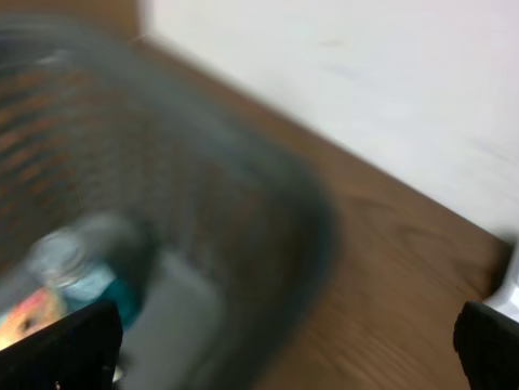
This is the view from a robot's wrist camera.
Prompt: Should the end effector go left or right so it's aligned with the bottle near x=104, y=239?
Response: left

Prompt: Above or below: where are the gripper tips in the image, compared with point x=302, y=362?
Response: above

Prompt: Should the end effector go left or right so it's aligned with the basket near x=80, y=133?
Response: left

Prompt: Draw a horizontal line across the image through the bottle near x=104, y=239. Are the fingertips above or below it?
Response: below

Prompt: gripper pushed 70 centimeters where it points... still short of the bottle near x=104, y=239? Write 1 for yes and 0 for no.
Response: 0

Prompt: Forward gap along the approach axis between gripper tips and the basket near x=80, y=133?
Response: around 0.256 meters

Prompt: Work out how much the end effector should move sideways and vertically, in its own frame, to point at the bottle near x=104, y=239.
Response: 0.223 meters left, 0.166 meters down

